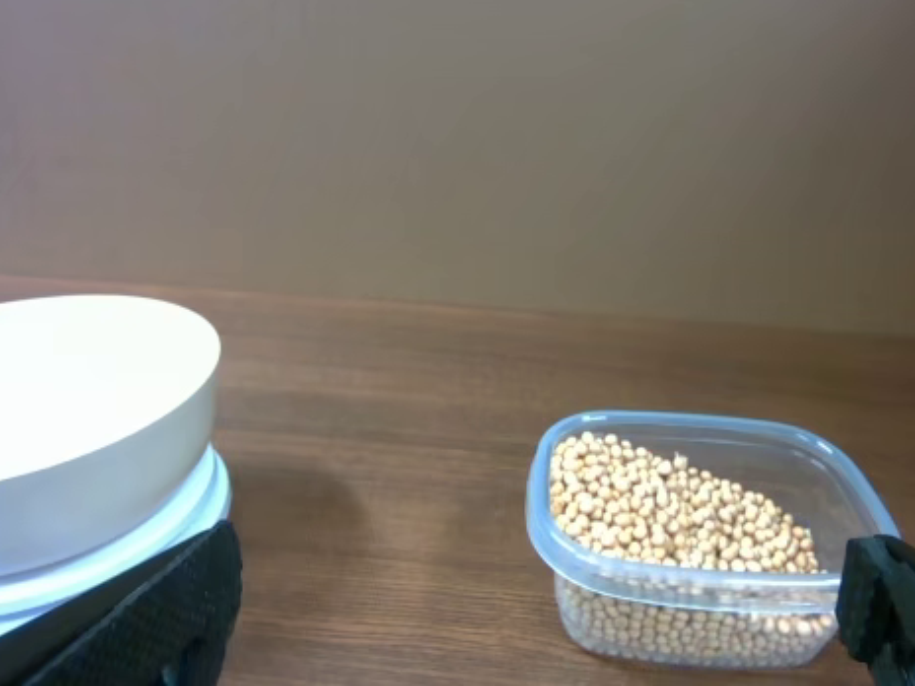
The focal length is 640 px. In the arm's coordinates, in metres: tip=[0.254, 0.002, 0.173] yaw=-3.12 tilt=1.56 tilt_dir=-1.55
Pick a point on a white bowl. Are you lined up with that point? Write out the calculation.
White bowl: pixel (70, 377)
Spot straight below the gripper: below the image
Error right in the image ≈ -0.261 m
Error up in the image ≈ 0.233 m
Image right, in the arm's axes = (cos(yaw), sin(yaw)) = (cos(-3.12), sin(-3.12)) = (-1.000, -0.022)
Image up, in the arm's axes = (-sin(yaw), cos(yaw)) = (0.022, -1.000)
Move = error right * image right + error up * image up = -0.261 * (-1.000, -0.022) + 0.233 * (0.022, -1.000) = (0.266, -0.227) m
Target = tip + move = (0.254, 0.002) + (0.266, -0.227) = (0.520, -0.225) m
Length of the move = sqrt(0.266^2 + (-0.227)^2) = 0.350 m
Lined up (within 0.02 m)? 0.350 >= 0.02, so no
